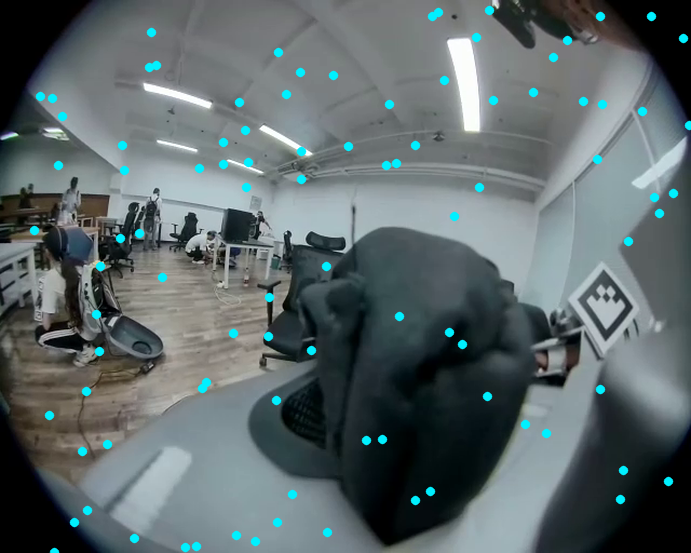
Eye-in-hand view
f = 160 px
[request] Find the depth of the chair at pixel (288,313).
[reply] 1.22 m
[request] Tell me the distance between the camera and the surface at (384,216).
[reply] 3.45 m
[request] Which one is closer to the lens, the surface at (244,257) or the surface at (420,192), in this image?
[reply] The surface at (420,192)
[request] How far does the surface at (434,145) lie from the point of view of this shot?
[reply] 2.51 m
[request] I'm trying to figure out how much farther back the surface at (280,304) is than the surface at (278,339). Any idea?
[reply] 1.45 m
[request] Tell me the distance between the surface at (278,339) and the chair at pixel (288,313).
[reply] 0.37 m
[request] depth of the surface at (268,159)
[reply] 4.54 m
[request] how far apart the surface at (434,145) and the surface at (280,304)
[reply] 4.09 m
